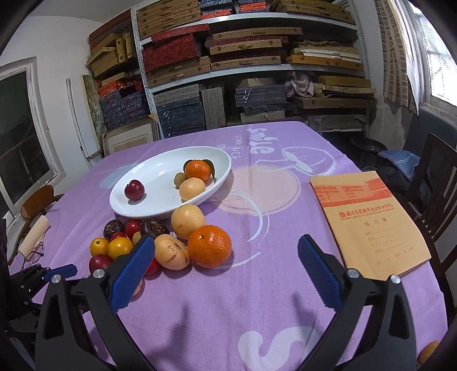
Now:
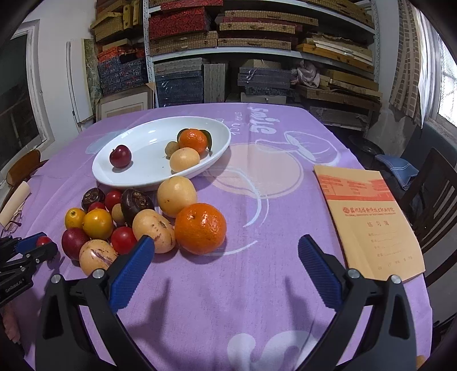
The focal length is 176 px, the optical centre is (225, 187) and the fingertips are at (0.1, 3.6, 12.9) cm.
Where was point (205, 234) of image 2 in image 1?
[213, 250]
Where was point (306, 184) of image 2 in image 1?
[303, 197]
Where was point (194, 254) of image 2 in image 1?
[206, 268]
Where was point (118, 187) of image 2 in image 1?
[135, 218]
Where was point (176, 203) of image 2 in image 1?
[187, 227]
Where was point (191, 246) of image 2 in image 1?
[202, 261]
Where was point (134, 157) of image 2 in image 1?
[146, 190]
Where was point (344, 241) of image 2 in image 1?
[341, 244]
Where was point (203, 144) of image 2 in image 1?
[207, 172]
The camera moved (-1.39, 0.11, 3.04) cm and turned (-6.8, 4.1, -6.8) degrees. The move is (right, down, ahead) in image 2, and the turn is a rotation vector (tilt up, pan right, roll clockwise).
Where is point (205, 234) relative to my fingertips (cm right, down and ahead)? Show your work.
Same point in image 1: (213, 250)
Lens distortion: too large to triangulate
Depth by eye ≈ 14.1 cm
Right of the camera = (x − centre x) × depth / focal length = (205 − 225) × 14.1 / 176 = -1.6 cm
Down from the camera = (y − centre y) × depth / focal length = (234 − 187) × 14.1 / 176 = 3.8 cm
Offset = (right, down, depth) − fingertips = (-1.6, 3.8, 14.1) − (0.1, 3.6, 12.9) = (-1.7, 0.2, 1.2) cm
Would the fingertips close on that exact spot? maybe
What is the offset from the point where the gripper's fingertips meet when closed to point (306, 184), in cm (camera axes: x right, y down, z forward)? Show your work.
Same point in image 1: (303, 197)
Lens distortion: small
Corrected for the turn = (303, 197) rotated by (6.8, -4.1, 6.8) degrees = (288, 184)
Parallax in x = 288 − 306 = -18 px
Pixels from centre = 288 − 225 = 63 px
Depth = (focal length × move right − pixels from centre × move ahead) / parallax = (176 × (-1.39) − 63 × 3.04) / (-18) = (-244.64 − 191.52) / (-18) = -436.16 / (-18) = 24.2 cm
Right of the camera ≈ 12.0 cm
Down from the camera ≈ -0.5 cm
Offset = (right, down, depth) − fingertips = (12.0, -0.5, 24.2) − (0.1, 3.6, 12.9) = (11.9, -4.1, 11.3) cm
Would the fingertips close on that exact spot? no
